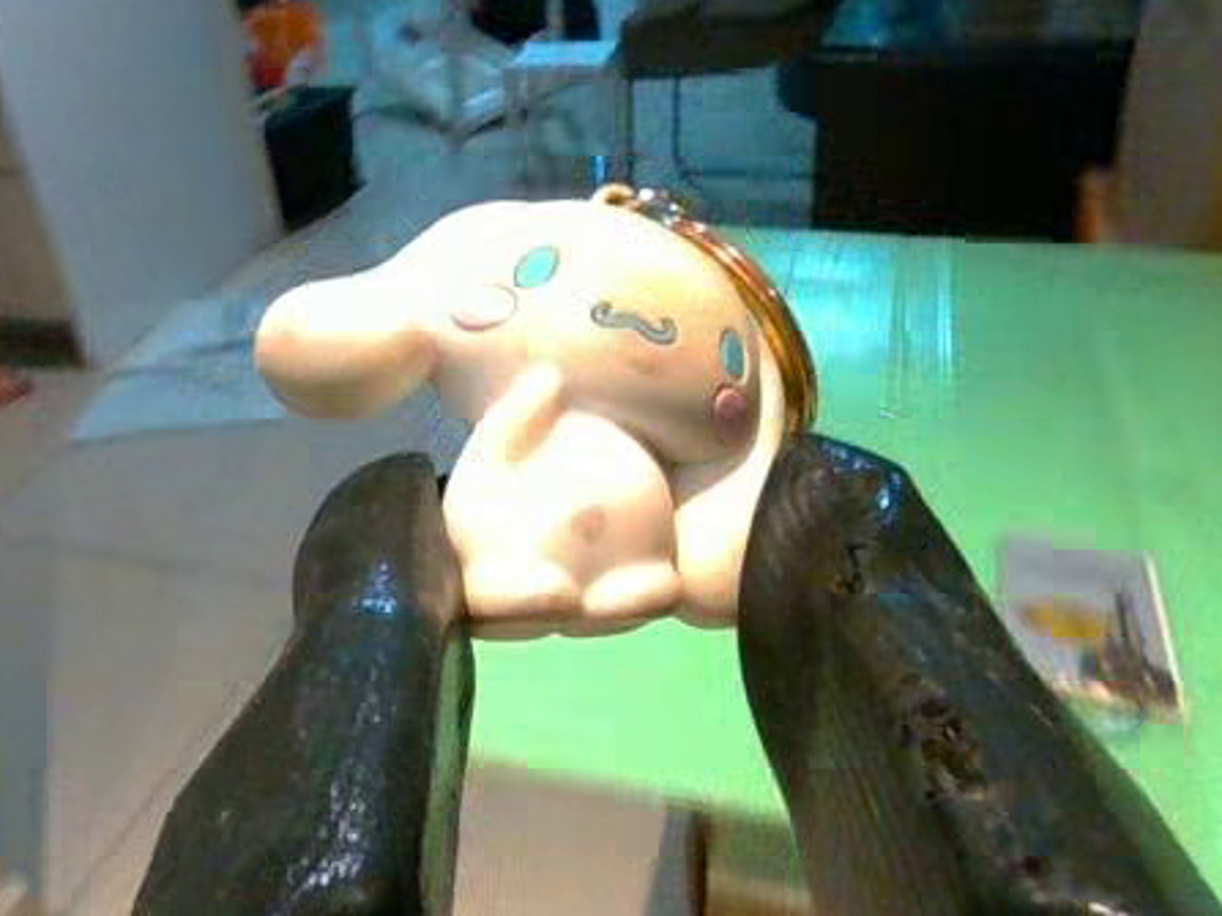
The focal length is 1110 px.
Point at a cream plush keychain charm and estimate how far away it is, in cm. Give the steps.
Location: (621, 354)
Opposite edges: (430, 228), (736, 592)
Apparent size = √((736 − 430)² + (592 − 228)²) = 476 px
Physical size ≈ 4.6 cm
Depth = focal length × physical size / apparent size = 1110 × 4.6 / 476 = 10.7 cm
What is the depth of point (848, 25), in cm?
104.4
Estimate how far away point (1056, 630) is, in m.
0.336
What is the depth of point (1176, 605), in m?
0.344
